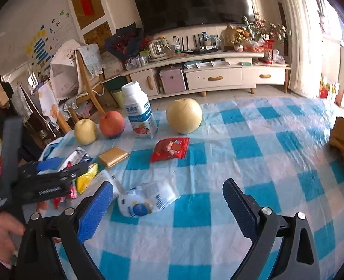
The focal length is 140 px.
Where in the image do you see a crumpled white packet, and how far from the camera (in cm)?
(147,199), 19.3 cm

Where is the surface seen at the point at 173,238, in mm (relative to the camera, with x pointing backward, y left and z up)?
(-162, -3, -137)

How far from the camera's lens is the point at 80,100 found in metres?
1.250

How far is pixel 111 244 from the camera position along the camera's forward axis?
16.3cm

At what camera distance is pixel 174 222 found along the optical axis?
0.180m

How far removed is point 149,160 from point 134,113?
108mm

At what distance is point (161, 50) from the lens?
1184mm

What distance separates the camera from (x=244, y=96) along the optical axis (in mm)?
1232

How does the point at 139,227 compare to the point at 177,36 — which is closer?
the point at 139,227

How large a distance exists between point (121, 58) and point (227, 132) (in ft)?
4.690

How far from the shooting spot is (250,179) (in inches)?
7.87

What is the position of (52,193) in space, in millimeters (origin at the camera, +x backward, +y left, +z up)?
(-107, 133, -59)

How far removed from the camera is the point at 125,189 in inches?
9.61

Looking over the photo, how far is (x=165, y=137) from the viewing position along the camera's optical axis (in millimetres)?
333

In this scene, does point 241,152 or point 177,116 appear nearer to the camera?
point 241,152

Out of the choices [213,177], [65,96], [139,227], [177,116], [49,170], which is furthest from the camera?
[65,96]

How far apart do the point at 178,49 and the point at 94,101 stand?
102.5 cm

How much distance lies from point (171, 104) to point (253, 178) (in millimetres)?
221
